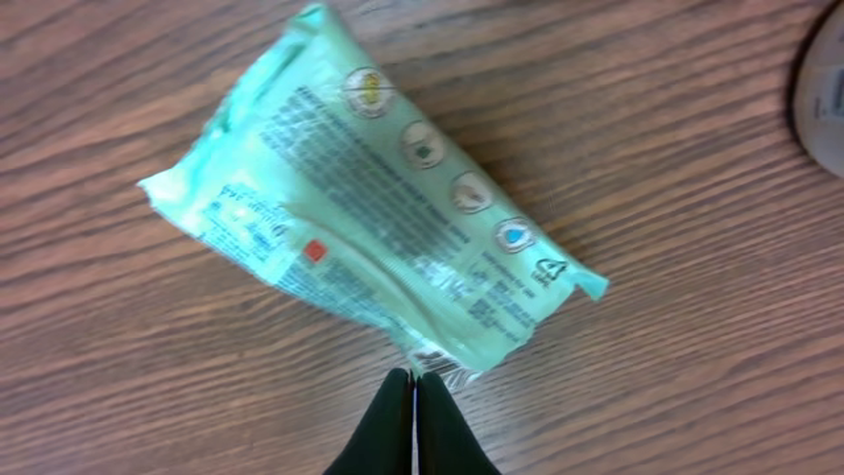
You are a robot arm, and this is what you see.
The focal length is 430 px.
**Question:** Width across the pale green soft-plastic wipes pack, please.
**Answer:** 2.4 inches

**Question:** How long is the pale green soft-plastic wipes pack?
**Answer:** 4.2 inches

